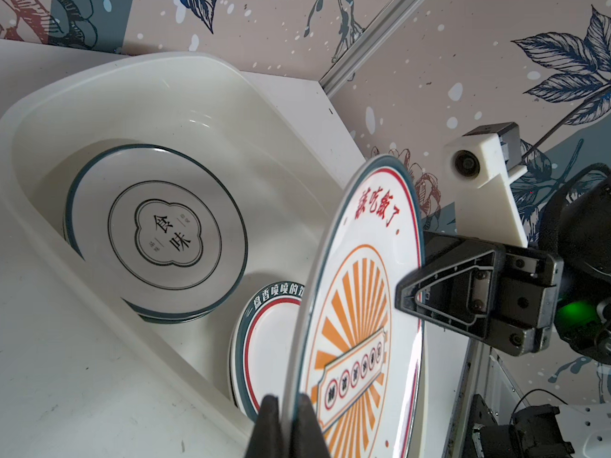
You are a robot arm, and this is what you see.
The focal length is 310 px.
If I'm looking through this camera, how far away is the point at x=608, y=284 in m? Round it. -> 0.27 meters
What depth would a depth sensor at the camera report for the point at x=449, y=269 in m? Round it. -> 0.23 meters
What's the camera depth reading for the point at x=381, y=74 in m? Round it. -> 0.80 meters
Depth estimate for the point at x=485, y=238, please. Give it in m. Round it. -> 0.26 meters
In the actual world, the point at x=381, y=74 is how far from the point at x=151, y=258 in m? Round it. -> 0.72 meters
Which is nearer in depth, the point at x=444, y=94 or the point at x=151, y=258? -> the point at x=151, y=258
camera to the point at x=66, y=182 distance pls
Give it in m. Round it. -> 0.27 meters
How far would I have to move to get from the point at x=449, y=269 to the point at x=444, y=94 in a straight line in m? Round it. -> 0.63 meters
